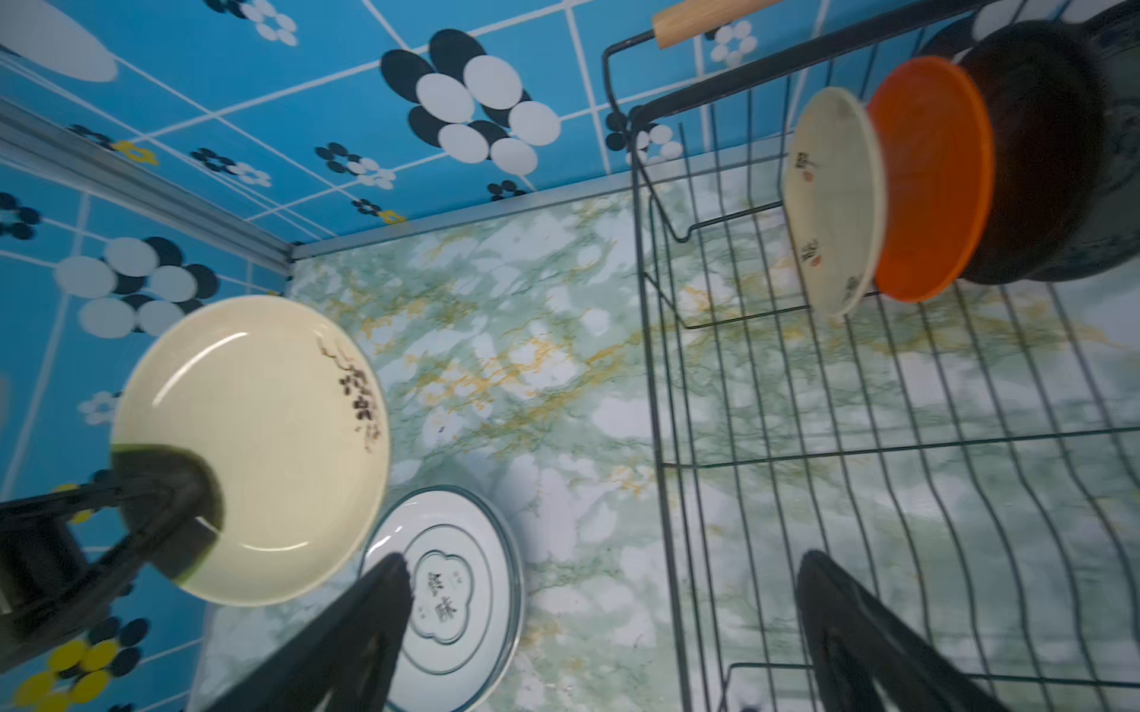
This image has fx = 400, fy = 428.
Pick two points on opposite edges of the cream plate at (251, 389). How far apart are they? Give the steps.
Real size: about 15.1 cm
Edges: (194, 311), (324, 580)
Size in pixels = sqrt((324 - 194)^2 + (580 - 311)^2) = 299 px
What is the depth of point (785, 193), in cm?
37.4
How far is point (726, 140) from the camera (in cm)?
45.3
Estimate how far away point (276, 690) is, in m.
0.064
